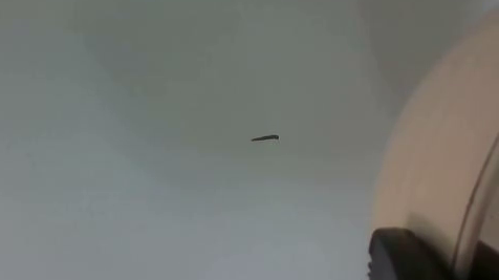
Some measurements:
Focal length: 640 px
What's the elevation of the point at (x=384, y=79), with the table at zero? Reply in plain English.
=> Its height is 0 mm.
